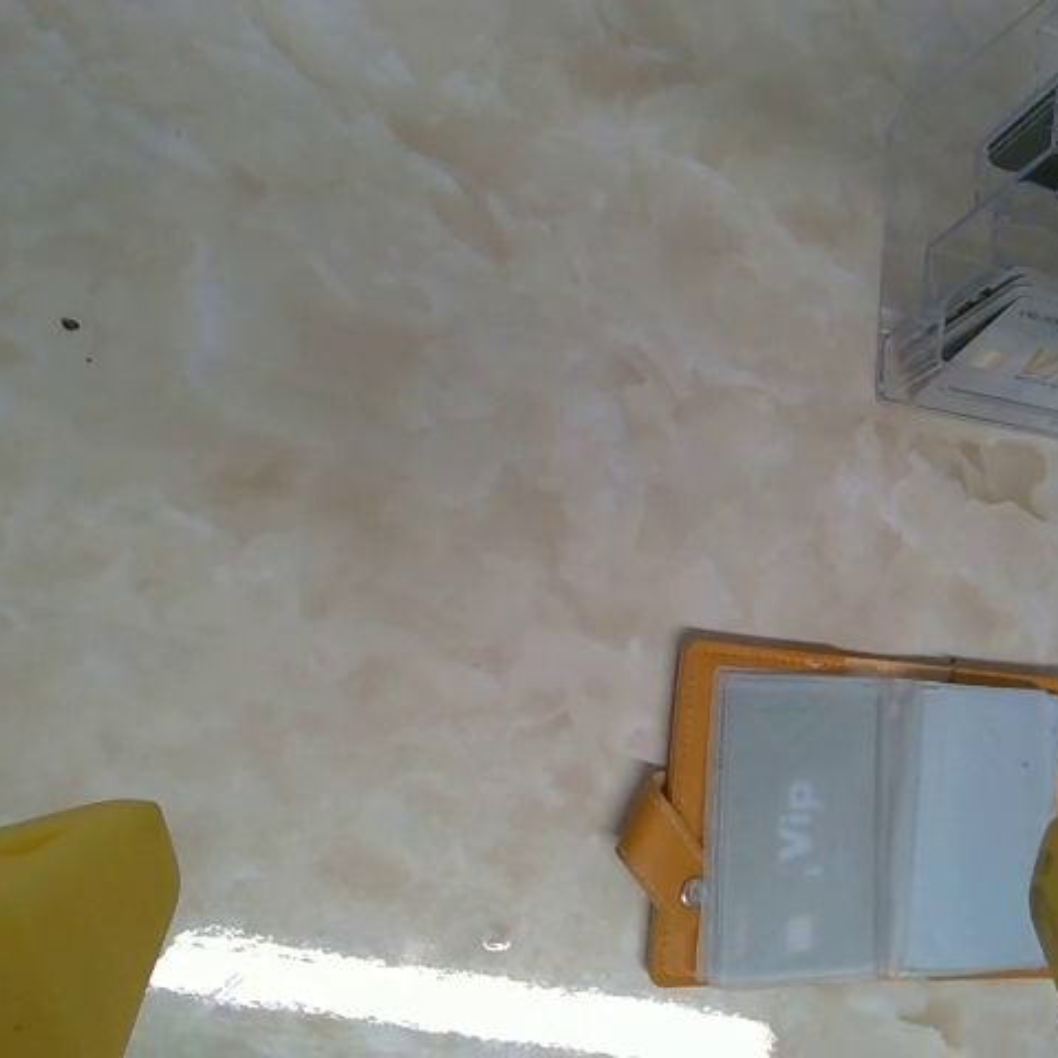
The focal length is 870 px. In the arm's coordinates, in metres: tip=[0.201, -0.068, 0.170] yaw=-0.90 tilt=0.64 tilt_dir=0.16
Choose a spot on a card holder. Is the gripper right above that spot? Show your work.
Card holder: pixel (664, 832)
Going straight down, the gripper lands at: (408, 706)
Gap right in the picture ~ 0.074 m
Gap up in the picture ~ -0.037 m
Picture right, in the arm's axes = (cos(yaw), sin(yaw)) = (cos(-0.90), sin(-0.90)) = (0.622, -0.783)
Picture up, in the arm's axes = (-sin(yaw), cos(yaw)) = (0.783, 0.622)
Move = gap right * picture right + gap up * picture up = 0.074 * (0.622, -0.783) + (-0.037) * (0.783, 0.622) = (0.017, -0.081) m
New position = tip + move = (0.201, -0.068) + (0.017, -0.081) = (0.218, -0.149) m
Distance to move = sqrt(0.017**2 + (-0.081)**2) = 0.083 m
Lined up (within 0.02 m)? 0.083 >= 0.02, so no
